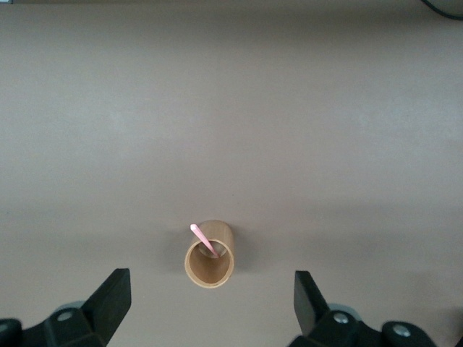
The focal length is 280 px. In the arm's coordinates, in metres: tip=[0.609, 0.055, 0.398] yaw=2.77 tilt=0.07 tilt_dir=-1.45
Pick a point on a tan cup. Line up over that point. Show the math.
Tan cup: pixel (210, 271)
Spot straight below the gripper: (232, 192)
Offset right in the picture ~ -0.040 m
Offset up in the picture ~ -0.134 m
Picture right, in the arm's axes = (cos(yaw), sin(yaw)) = (cos(2.77), sin(2.77)) = (-0.932, 0.363)
Picture up, in the arm's axes = (-sin(yaw), cos(yaw)) = (-0.363, -0.932)
Move = offset right * picture right + offset up * picture up = -0.040 * (-0.932, 0.363) + (-0.134) * (-0.363, -0.932) = (0.086, 0.110) m
New position = tip + move = (0.609, 0.055) + (0.086, 0.110) = (0.695, 0.165) m
Length of the move = sqrt(0.086**2 + 0.110**2) = 0.140 m
Already lined up (within 0.02 m)? 0.140 >= 0.02, so no
